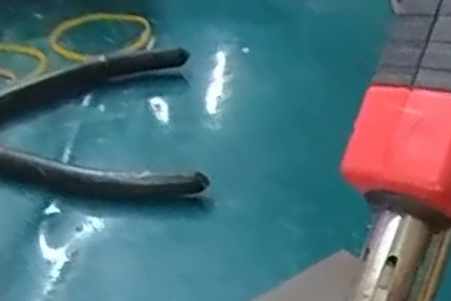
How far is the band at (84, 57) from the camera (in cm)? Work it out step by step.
Edges: (49, 46), (150, 24)
Actual size ≈ 5.5 cm
Size in the image = √((150 − 49)² + (46 − 24)²) = 103 px
Focal length ≈ 740 px
Distance from the camera = focal length × actual size / size in the image = 740 × 5.5 / 103 = 39.5 cm
